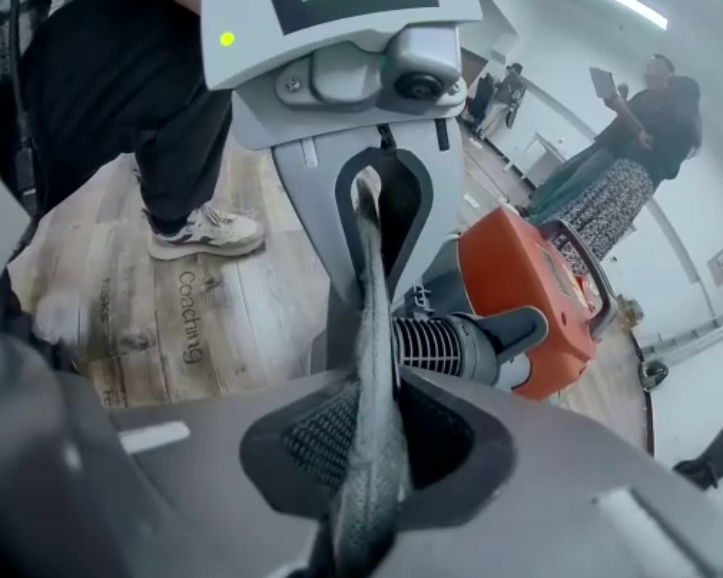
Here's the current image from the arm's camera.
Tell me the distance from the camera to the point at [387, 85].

6.2 centimeters

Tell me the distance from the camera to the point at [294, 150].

8.6 centimeters

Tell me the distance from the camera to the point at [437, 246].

12.7 centimeters

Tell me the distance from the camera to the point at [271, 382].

42.1 centimeters

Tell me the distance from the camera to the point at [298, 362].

46.0 centimeters

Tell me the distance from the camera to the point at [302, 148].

8.6 centimeters

